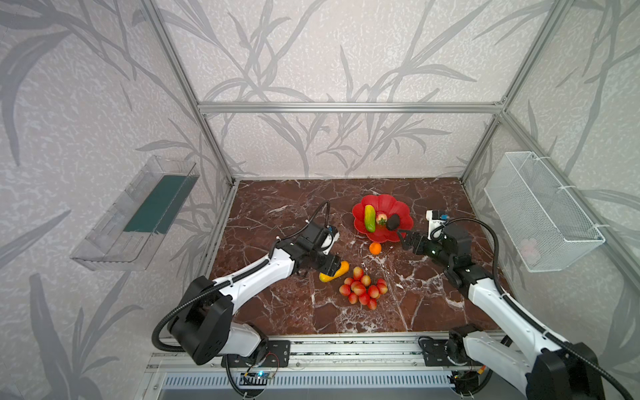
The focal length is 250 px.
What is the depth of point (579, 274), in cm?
69.5
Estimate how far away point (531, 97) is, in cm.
85.8
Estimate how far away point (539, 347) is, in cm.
42.7
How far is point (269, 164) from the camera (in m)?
1.215
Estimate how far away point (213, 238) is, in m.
1.075
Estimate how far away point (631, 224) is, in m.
0.576
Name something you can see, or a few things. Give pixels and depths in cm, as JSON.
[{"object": "white wire mesh basket", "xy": [547, 227], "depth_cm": 64.5}, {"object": "pink object in basket", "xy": [528, 249], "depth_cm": 74.9}]
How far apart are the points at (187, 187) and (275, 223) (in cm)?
40.7
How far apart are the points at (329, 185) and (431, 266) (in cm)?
58.6
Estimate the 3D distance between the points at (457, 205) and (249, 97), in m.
1.007
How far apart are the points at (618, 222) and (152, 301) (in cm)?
129.6
